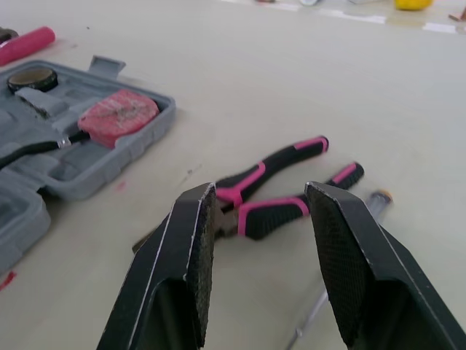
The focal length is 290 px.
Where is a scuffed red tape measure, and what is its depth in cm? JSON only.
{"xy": [127, 111], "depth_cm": 23.9}
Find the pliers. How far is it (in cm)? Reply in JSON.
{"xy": [253, 220], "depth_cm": 16.9}
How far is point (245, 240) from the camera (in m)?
0.168
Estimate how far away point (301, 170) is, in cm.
20.7
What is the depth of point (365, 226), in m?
0.068
